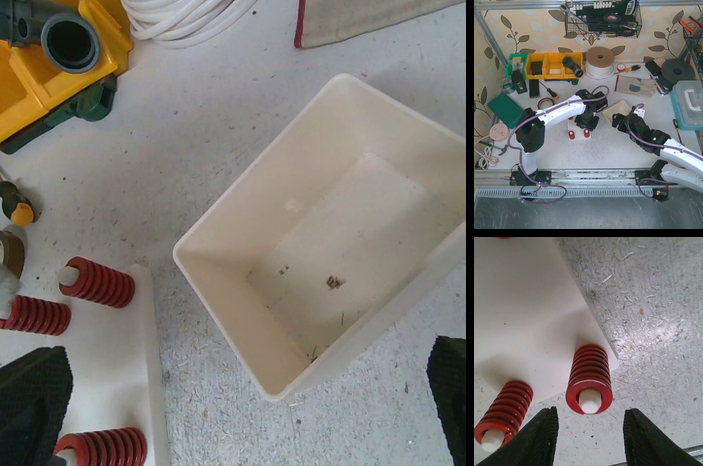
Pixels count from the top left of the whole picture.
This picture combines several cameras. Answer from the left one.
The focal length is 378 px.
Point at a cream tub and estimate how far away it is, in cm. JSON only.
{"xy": [260, 214], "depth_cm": 24.4}
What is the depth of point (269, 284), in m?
0.265
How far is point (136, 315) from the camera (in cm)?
30.1
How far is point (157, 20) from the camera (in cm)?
39.4
